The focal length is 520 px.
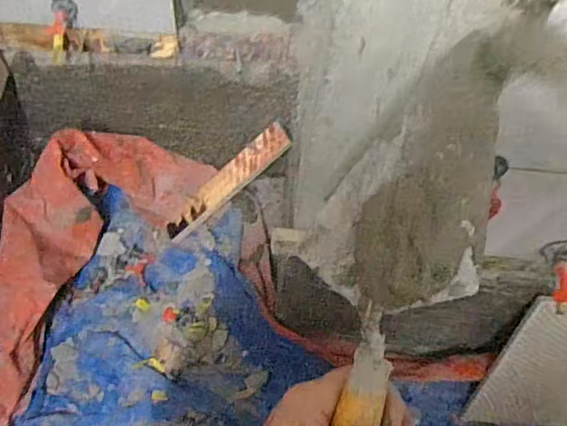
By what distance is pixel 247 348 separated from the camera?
0.880m

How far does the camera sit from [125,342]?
2.834 ft

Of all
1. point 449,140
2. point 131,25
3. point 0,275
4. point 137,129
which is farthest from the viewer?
point 137,129

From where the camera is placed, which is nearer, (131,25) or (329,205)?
(329,205)

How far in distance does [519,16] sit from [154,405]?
2.410 feet

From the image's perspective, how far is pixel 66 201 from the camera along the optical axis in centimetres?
83.7

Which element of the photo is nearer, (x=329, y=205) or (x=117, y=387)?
(x=329, y=205)

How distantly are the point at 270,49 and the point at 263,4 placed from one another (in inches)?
2.90

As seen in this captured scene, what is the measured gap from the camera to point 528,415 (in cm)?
87.2

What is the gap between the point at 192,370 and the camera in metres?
0.860

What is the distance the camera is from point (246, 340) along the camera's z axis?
2.898ft

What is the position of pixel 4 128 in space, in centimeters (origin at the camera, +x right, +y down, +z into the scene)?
(-44.5, -13.3, 79.3)

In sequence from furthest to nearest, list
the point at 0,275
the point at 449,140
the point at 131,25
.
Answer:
the point at 0,275 > the point at 131,25 > the point at 449,140

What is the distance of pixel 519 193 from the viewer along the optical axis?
56.6 centimetres

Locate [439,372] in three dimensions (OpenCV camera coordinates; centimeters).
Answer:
(24.1, 25.2, 82.0)

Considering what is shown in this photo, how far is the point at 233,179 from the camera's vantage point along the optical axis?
0.935 metres

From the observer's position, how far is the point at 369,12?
0.361 meters

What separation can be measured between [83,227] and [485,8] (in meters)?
0.714

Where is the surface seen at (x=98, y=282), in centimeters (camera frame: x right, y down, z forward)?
(-34.0, 12.6, 90.4)

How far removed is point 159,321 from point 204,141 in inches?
13.30

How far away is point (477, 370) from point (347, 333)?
20.0cm

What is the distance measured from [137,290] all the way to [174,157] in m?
0.259

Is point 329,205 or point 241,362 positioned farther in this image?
point 241,362
